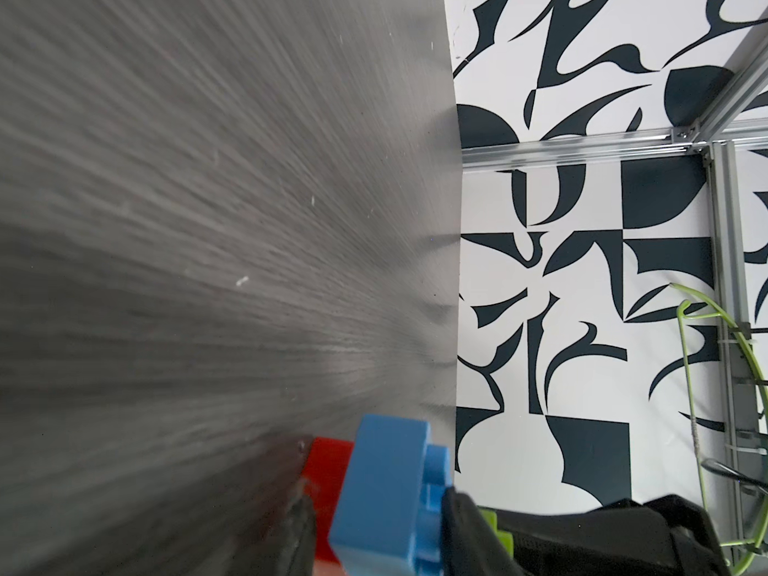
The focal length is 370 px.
### Would you need to slide right to line up with the red brick near (329, 482)?
A. Yes
B. No
B.

### The long blue studded brick near (381, 504) within 2.8cm of the fingers' ends?
A. No
B. Yes
B.

### camera to the red brick near (329, 482) distance pls
A. 11cm
B. 20cm
A.

